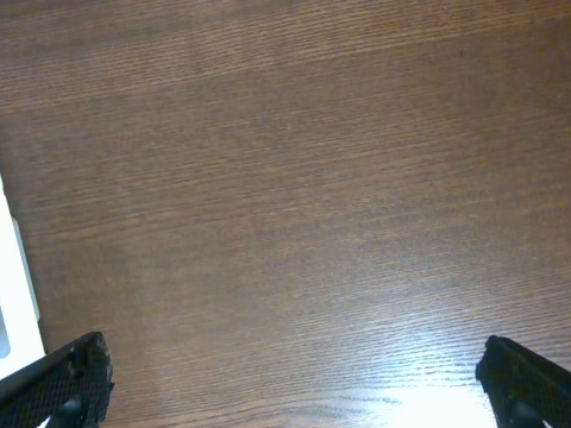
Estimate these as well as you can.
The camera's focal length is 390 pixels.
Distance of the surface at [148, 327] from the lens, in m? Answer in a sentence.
Relative to the camera, the surface at [148, 327] sits at a depth of 0.295m.
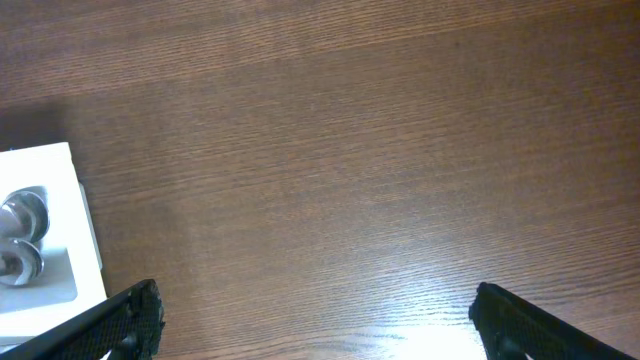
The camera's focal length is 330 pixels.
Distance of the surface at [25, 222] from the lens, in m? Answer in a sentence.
Relative to the camera, the surface at [25, 222] sits at a depth of 0.253m.
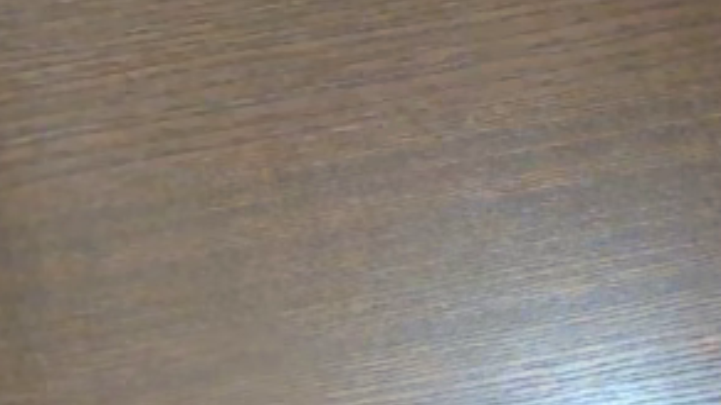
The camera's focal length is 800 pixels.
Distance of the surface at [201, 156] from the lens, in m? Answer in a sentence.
Relative to the camera, the surface at [201, 156] sits at a depth of 0.290m.
